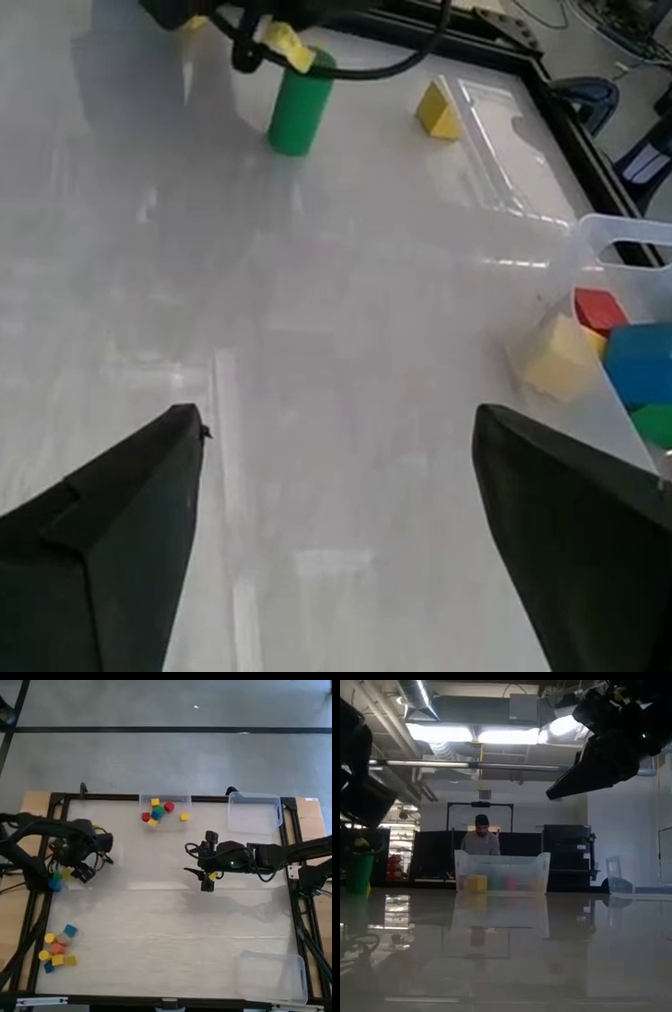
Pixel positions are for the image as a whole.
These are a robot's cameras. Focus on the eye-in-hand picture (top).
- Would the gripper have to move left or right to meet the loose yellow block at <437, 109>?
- Right.
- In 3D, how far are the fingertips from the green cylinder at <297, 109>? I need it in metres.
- 0.317 m.
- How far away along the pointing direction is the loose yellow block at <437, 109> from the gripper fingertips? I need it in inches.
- 15.6 in.
